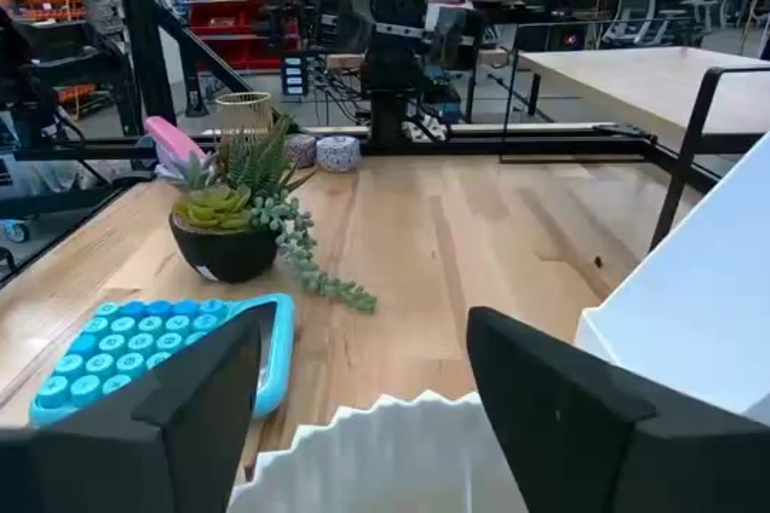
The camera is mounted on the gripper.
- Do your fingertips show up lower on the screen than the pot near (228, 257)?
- yes
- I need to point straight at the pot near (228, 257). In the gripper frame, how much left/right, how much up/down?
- 9.1 cm left / 8.1 cm down
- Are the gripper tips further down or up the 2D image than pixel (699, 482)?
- up
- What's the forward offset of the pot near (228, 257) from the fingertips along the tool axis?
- 26.9 cm
